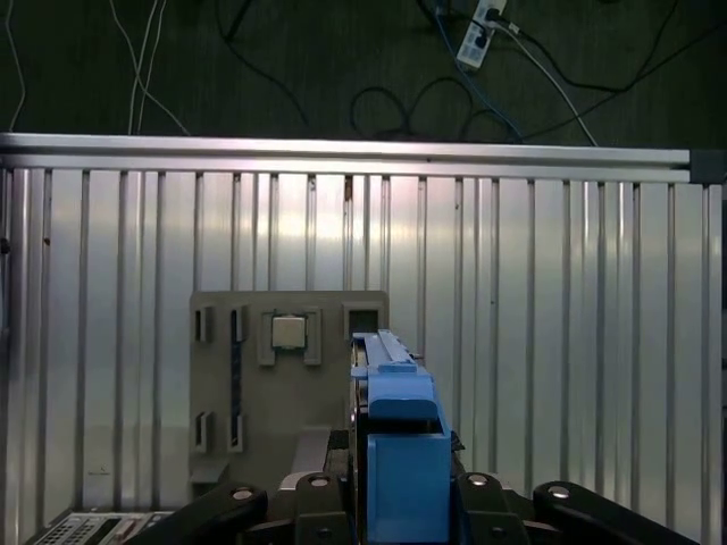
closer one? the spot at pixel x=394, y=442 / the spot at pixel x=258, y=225 The spot at pixel x=394, y=442
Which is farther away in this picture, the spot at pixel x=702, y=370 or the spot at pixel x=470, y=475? The spot at pixel x=702, y=370
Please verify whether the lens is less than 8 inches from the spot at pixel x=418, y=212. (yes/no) No
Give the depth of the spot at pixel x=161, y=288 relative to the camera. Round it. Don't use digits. Nineteen inches
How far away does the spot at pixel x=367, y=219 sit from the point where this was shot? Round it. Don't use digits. Nineteen inches
